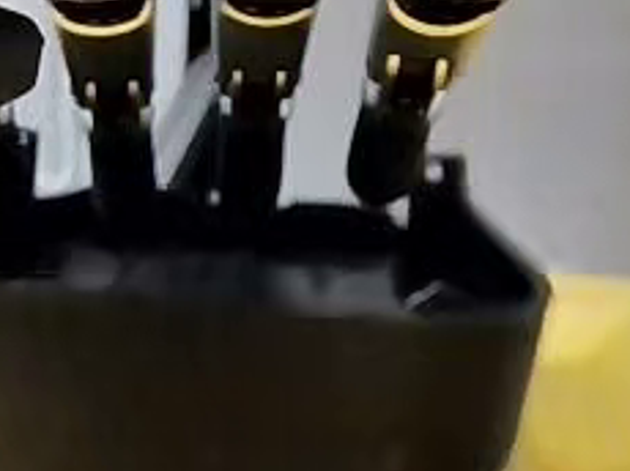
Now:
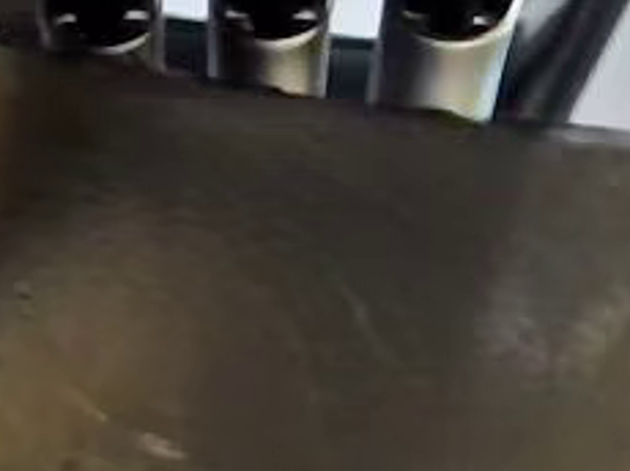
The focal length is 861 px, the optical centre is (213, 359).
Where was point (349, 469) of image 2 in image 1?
[135, 440]
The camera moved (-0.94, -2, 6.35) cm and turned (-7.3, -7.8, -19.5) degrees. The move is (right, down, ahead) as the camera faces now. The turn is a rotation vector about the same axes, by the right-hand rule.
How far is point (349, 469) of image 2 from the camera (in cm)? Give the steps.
In image 1: (135, 440)
Lens distortion: small
Corrected for the turn = (135, 440) rotated by (7.3, 7.8, 19.5) degrees = (246, 321)
Shift in y = 321 - 469 = -148 px
Pixels from centre = 321 - 359 = -38 px
Depth = (focal length · move down - pixels from centre · move ahead) / shift = (861 · (-2) - (-38) · 6.35) / (-148) = (-1722 - (-241.3)) / (-148) = -1480.7 / (-148) = 10.0 cm
